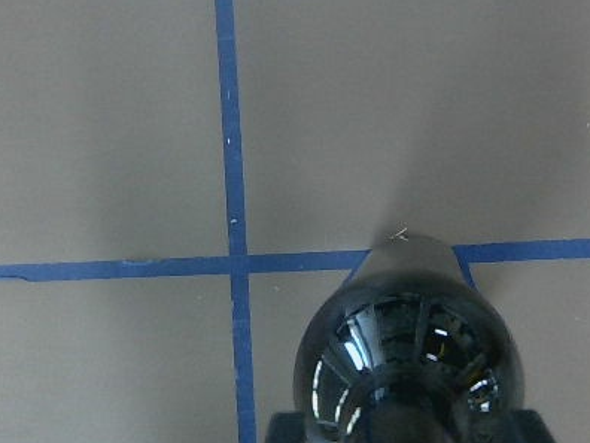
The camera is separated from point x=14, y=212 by 405 millimetres.
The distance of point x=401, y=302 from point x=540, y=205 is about 172 millimetres.
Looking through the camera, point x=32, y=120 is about 399 millimetres away.
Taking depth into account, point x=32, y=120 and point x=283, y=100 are 144 millimetres apart.
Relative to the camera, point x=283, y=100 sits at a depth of 370 millimetres.
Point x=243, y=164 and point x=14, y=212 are 136 millimetres apart.
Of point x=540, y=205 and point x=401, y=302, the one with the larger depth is point x=540, y=205.
